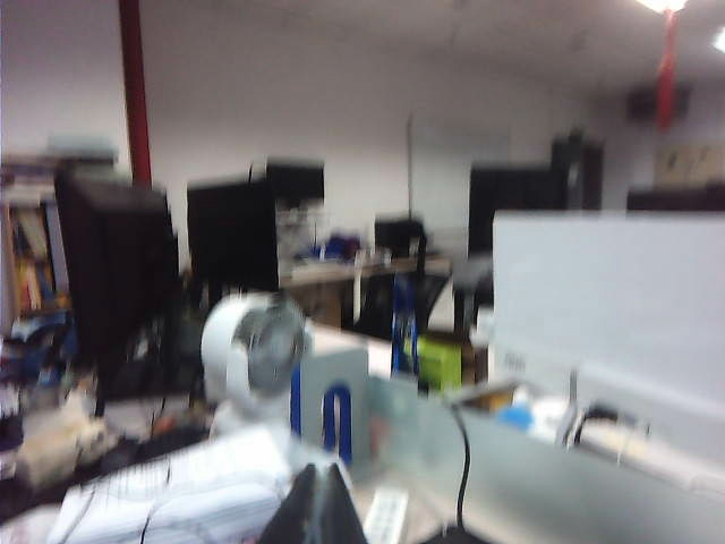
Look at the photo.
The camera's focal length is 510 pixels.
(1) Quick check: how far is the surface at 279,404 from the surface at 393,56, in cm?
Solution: ~466.0 centimeters
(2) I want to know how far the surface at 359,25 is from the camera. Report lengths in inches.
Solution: Somewhere near 181.7 inches.
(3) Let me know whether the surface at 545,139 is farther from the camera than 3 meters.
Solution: Yes
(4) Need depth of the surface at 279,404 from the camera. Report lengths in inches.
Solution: It's roughly 45.6 inches from the lens.
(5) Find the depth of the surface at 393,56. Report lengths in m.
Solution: Depth: 5.117 meters.
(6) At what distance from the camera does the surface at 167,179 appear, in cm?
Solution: 407.2 centimeters.
